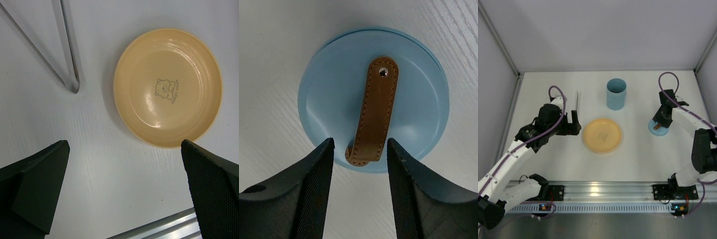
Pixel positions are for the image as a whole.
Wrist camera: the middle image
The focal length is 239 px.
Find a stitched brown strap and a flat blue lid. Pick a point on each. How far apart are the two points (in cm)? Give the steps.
Stitched brown strap: pixel (375, 110), depth ≈ 15.2 cm
Flat blue lid: pixel (328, 101), depth ≈ 16.3 cm
Gap in the image plane ≈ 3.2 cm
Depth gap = 16.3 − 15.2 = 1.1 cm
Straight-line distance = √(gap in the image plane² + depth gap²) = √(3.2² + 1.1²) = 3.4 cm
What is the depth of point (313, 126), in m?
0.17
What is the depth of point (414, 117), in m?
0.16
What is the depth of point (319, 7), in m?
0.16
